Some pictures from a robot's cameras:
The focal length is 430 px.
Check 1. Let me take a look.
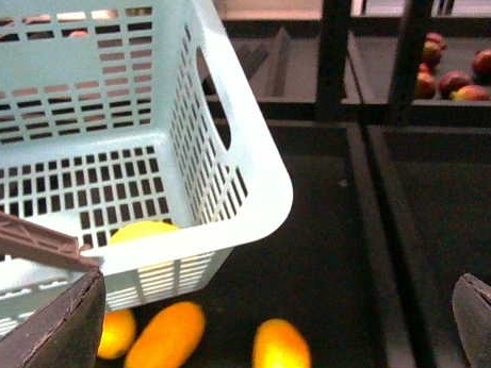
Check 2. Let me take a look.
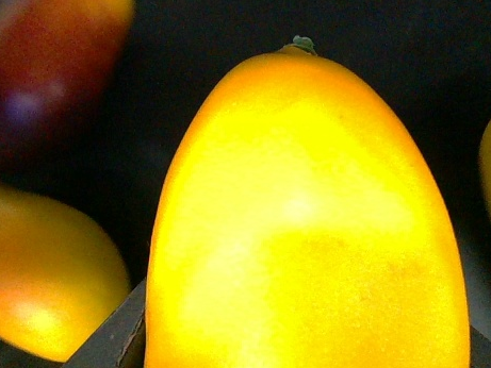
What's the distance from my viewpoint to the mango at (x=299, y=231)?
62 millimetres

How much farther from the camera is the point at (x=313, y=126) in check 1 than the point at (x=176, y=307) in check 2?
701 millimetres

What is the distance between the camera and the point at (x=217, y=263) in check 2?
63 millimetres

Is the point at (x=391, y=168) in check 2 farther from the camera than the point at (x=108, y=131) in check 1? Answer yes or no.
no

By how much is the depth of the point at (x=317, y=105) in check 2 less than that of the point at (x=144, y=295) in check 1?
325 millimetres

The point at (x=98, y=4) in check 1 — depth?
381 millimetres

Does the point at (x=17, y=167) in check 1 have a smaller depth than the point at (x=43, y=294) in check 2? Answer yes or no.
no

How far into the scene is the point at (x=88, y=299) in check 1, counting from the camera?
88 millimetres

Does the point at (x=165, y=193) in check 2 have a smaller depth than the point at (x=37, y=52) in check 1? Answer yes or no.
yes

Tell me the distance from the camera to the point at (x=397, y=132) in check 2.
73 millimetres

